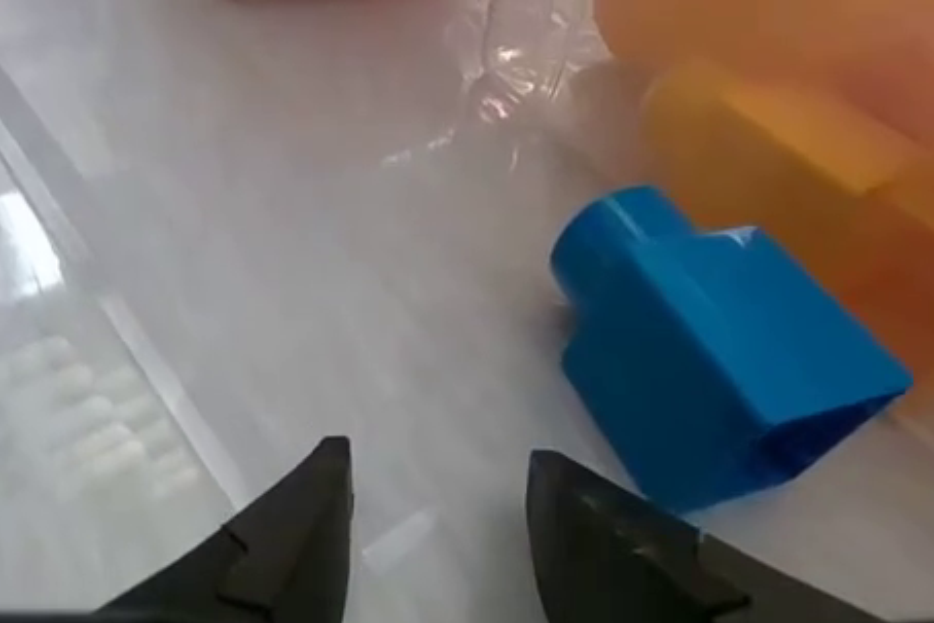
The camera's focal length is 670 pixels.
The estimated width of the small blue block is 6 centimeters.
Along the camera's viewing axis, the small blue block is 10 centimeters out.
